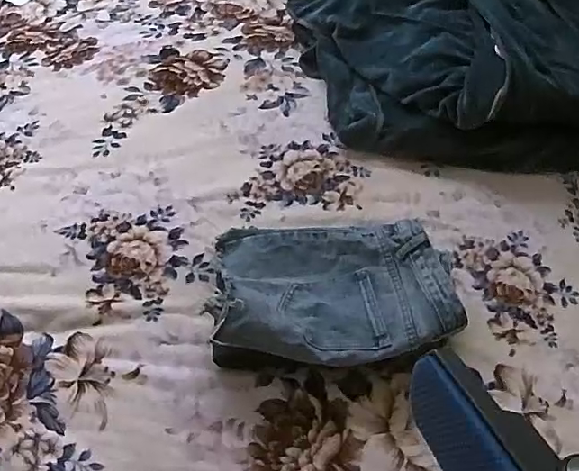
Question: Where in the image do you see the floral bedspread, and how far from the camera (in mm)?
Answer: [89, 155], 969 mm

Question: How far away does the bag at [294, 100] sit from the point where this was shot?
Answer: no bag visible

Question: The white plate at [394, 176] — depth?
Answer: not found

